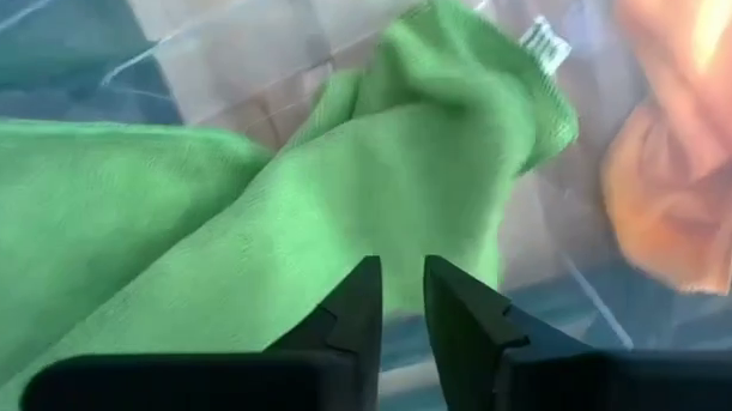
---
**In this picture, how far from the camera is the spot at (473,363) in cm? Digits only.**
6.8

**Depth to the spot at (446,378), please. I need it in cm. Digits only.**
8.4

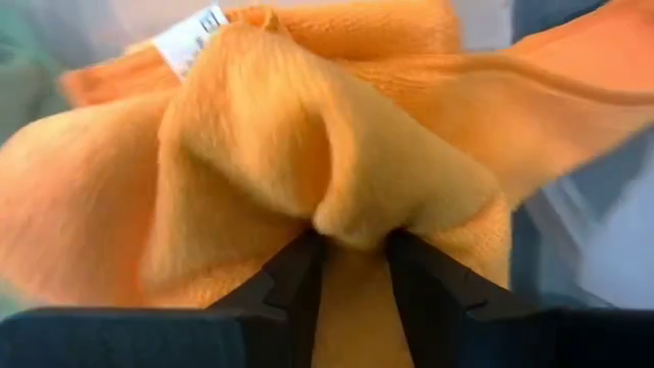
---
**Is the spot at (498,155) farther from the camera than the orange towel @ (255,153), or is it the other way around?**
spot at (498,155)

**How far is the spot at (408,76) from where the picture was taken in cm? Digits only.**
11.5

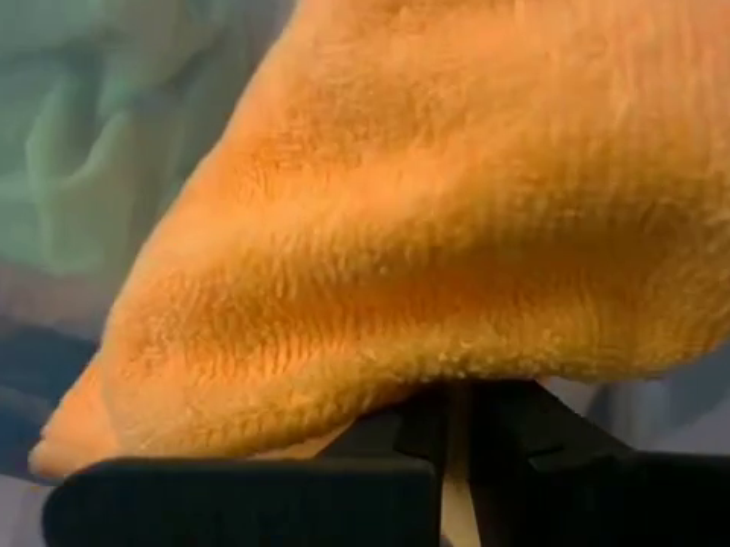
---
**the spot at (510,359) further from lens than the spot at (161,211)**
No

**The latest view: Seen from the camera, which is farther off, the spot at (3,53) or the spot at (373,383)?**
spot at (3,53)

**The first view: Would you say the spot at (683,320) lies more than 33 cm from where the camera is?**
No

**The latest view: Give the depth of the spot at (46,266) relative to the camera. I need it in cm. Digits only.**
24.1

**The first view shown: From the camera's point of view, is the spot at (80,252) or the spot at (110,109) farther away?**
spot at (110,109)

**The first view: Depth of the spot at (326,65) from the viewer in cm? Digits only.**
21.5

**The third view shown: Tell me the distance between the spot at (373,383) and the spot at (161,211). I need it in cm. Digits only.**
17.0

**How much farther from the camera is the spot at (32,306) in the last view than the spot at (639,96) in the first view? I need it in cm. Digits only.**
5.7

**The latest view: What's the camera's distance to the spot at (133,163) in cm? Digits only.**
20.6

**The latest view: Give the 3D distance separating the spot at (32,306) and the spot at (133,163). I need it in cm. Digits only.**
11.5

